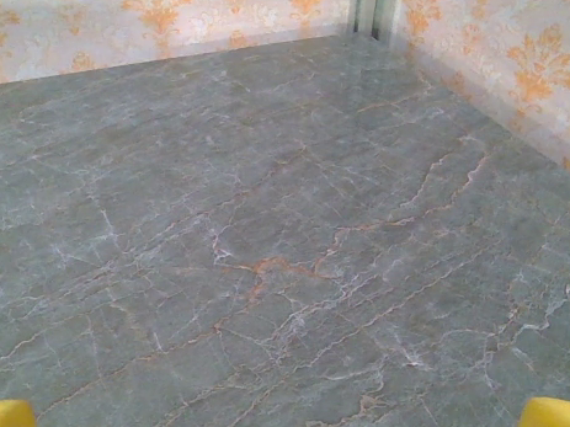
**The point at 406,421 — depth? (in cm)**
17.5

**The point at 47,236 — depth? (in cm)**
24.4

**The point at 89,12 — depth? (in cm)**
40.2

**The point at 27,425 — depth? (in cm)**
8.8

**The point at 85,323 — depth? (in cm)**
20.3

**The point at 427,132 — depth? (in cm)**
33.7

